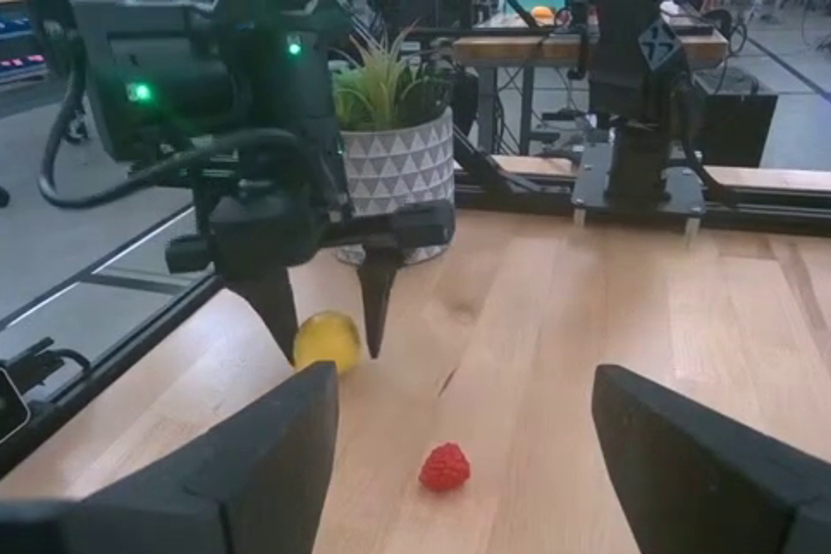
Q1. Rotating the picture 90 degrees counterclockwise, which would sit farther left, the lemon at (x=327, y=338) or the red berry?
A1. the lemon

Q2. Camera's-eye view: which sideways move, left or right, would carry the gripper clear of the lemon?
A2. right

Q3. With a dark bar growing down from the image's top, would the red berry stay uncovered longer than the lemon?
A3. yes

